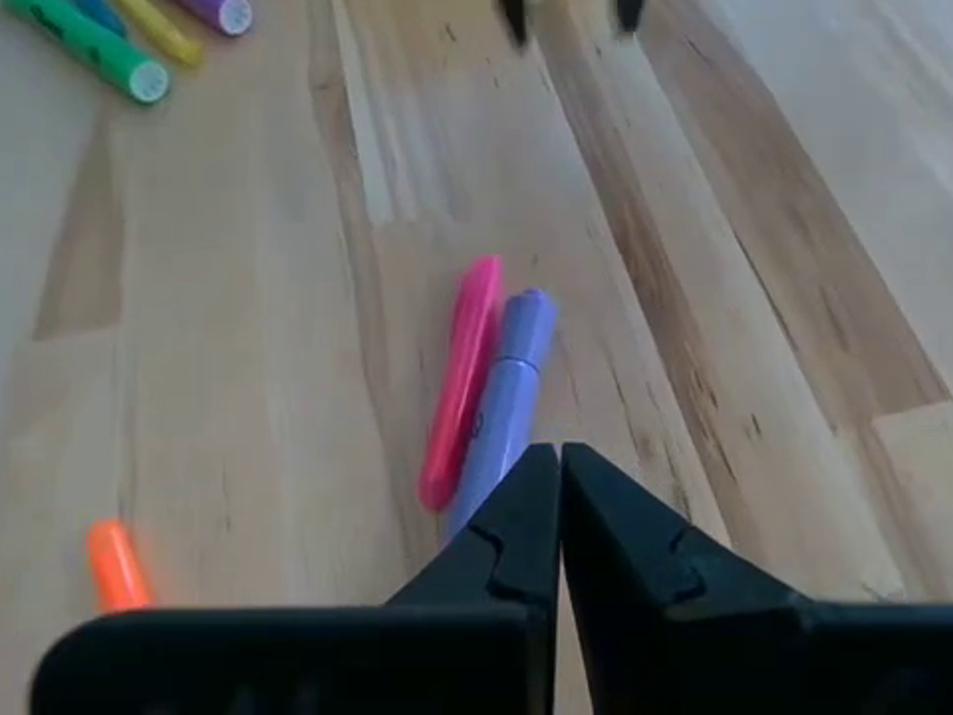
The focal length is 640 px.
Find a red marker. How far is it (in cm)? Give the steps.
Location: (479, 304)
Opposite edges: (437, 508), (490, 257)
Size in pixels = √((490 - 437)² + (508 - 257)²) = 257 px
True size ≈ 8.8 cm
Depth = focal length × true size / size in pixels = 640 × 8.8 / 257 = 21.9 cm
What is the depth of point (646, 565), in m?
0.065
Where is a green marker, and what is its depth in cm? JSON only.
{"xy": [104, 50], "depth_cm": 27.3}
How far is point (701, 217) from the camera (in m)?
0.243
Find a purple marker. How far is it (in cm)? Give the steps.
Location: (505, 408)
Opposite edges: (478, 410), (532, 425)
Size in pixels = √((532 - 478)² + (425 - 410)²) = 56 px
True size ≈ 1.7 cm
Depth = focal length × true size / size in pixels = 640 × 1.7 / 56 = 19.4 cm
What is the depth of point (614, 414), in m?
0.209
